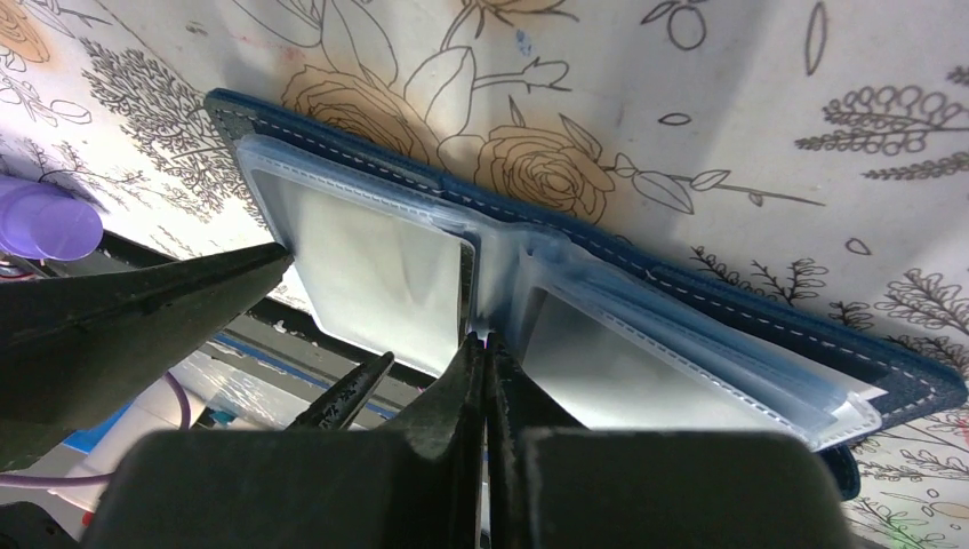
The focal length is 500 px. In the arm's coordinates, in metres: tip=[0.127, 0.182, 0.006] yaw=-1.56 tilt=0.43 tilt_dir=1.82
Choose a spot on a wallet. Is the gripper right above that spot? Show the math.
Wallet: pixel (435, 262)
Spot straight below the gripper: (491, 331)
Error right in the image ≈ -0.012 m
Error up in the image ≈ 0.038 m
Image right, in the arm's axes = (cos(yaw), sin(yaw)) = (cos(-1.56), sin(-1.56)) = (0.011, -1.000)
Image up, in the arm's axes = (-sin(yaw), cos(yaw)) = (1.000, 0.011)
Move = error right * image right + error up * image up = -0.012 * (0.011, -1.000) + 0.038 * (1.000, 0.011) = (0.038, 0.012) m
Target = tip + move = (0.127, 0.182) + (0.038, 0.012) = (0.165, 0.194) m
Length of the move = sqrt(0.038^2 + 0.012^2) = 0.040 m
Lined up (within 0.02 m)? 0.040 >= 0.02, so no
